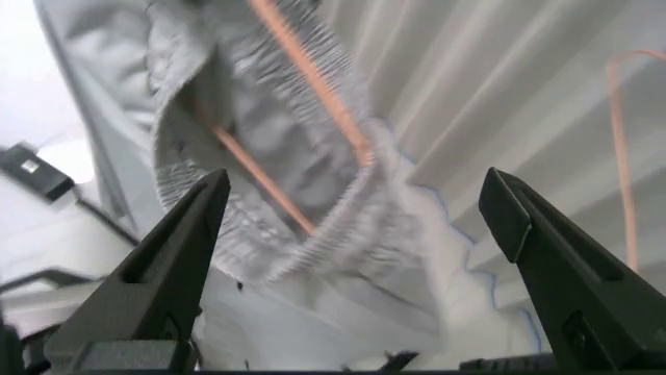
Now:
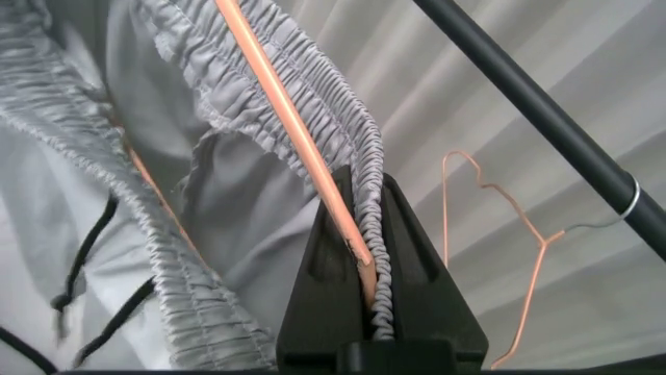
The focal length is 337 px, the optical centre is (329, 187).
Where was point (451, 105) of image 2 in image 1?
[601, 19]
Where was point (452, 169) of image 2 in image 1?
[599, 99]
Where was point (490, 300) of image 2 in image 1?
[649, 254]
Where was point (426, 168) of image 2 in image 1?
[562, 102]
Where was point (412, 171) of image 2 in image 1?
[543, 107]
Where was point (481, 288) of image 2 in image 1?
[635, 240]
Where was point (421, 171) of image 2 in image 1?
[556, 106]
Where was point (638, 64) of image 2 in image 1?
out of view
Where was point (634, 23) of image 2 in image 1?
out of view
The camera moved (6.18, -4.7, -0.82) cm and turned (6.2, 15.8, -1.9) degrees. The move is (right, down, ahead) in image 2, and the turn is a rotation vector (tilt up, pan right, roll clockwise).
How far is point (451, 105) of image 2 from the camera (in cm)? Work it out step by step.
Match in image 1: (601, 19)
Lens distortion: too large to triangulate
Depth by eye ≈ 98.4 cm
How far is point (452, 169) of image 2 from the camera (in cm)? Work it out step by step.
Match in image 1: (599, 99)
Lens distortion: too large to triangulate
Depth by eye ≈ 101.1 cm
